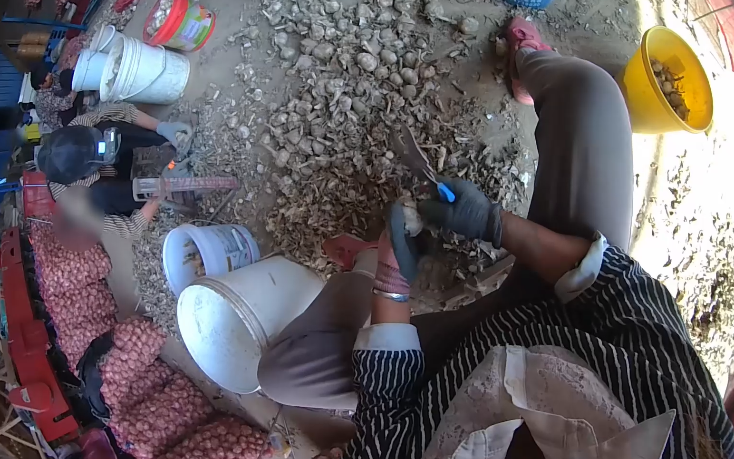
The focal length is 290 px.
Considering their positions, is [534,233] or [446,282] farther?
[446,282]

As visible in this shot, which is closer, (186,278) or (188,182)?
(188,182)

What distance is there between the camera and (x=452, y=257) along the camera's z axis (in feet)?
2.41

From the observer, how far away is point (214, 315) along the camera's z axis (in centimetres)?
74.5

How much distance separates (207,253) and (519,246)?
0.75 m

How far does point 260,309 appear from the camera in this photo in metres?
0.59

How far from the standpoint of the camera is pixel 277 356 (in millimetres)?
490

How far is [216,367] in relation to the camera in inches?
26.06

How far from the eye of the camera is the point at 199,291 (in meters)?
0.69

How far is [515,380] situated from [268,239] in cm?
87.2

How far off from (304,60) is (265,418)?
1.48 meters

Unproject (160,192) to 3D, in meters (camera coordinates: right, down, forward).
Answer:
(-0.593, -0.109, 0.685)

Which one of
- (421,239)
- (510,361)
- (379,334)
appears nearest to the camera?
(510,361)

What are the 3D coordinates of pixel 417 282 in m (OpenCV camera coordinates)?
(0.138, 0.144, 0.780)

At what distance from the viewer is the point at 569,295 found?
30.5 cm

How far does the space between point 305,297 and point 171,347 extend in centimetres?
127.9

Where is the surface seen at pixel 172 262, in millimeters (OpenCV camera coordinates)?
(-629, 108, 792)

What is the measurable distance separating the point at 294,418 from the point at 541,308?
1.09 meters

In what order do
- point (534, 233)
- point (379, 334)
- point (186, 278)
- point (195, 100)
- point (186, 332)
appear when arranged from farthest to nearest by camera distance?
point (195, 100) → point (186, 278) → point (186, 332) → point (379, 334) → point (534, 233)

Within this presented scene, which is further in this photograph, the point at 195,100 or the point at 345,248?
the point at 195,100

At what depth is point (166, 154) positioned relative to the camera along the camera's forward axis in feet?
3.48

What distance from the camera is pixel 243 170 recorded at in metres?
0.93

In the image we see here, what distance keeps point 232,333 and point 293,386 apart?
0.45 metres
